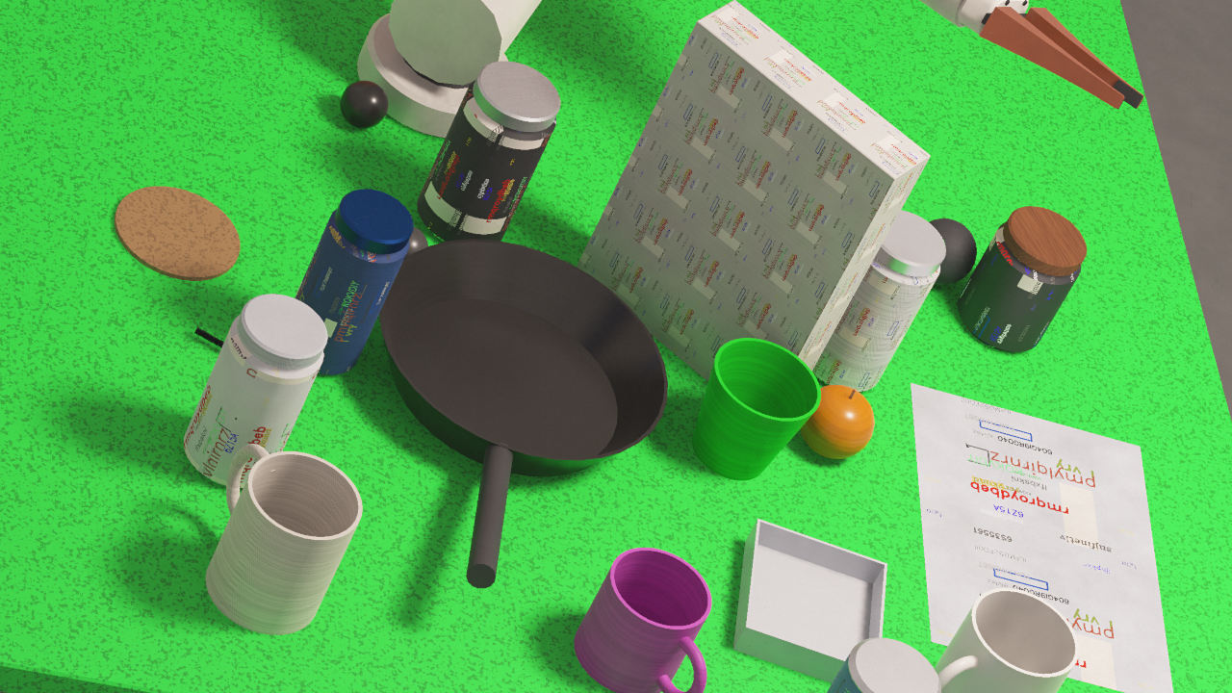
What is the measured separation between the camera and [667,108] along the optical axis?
11.332 feet

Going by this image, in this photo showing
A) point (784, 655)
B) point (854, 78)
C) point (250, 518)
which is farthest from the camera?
point (854, 78)

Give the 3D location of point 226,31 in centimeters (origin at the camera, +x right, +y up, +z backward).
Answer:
(-32.4, 26.2, -363.7)

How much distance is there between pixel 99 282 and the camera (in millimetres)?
3362

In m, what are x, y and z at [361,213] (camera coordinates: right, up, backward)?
(-0.192, 0.101, -3.298)

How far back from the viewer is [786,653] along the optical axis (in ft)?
10.901

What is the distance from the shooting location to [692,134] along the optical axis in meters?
3.449

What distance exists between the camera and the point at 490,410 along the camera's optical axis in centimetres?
341.3

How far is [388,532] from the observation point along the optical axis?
129.15 inches

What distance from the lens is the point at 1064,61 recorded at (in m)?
3.454

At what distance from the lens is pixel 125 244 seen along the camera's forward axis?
3.398 meters

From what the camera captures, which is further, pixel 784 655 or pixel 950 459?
pixel 950 459

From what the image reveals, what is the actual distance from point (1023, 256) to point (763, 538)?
393 millimetres

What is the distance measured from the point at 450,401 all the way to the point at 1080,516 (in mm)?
551

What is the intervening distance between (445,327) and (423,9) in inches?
11.12

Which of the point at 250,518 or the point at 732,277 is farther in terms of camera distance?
the point at 732,277
